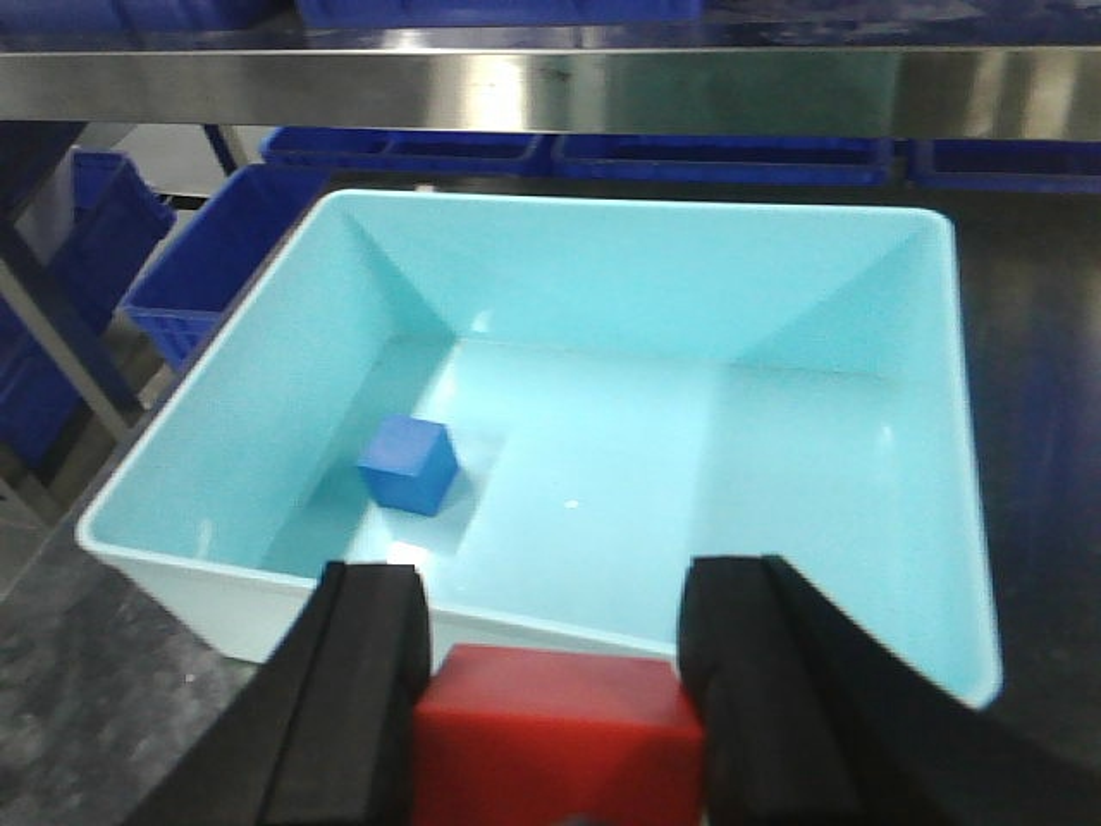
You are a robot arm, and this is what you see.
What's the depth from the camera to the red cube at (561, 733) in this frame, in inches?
3.7 inches
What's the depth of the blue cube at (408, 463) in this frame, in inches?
16.1 inches
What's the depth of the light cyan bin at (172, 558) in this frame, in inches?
12.1 inches
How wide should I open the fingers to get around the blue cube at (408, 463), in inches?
2.1 inches
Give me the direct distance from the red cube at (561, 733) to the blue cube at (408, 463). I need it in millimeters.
322 millimeters
